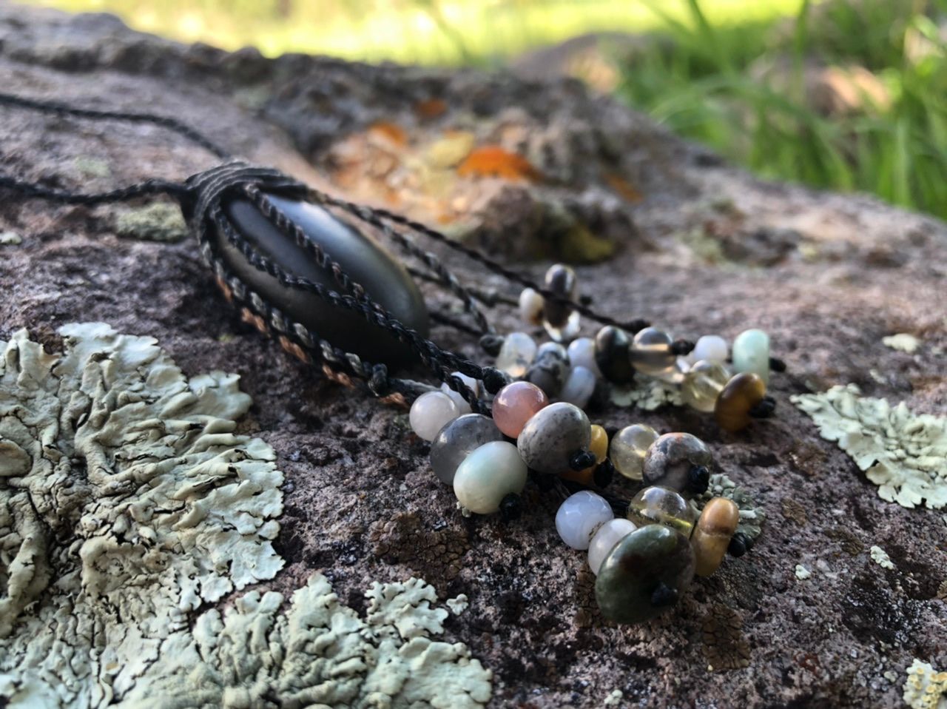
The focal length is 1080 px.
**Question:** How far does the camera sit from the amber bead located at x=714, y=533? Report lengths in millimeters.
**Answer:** 96 mm.

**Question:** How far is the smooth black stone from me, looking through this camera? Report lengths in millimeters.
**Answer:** 117 mm.

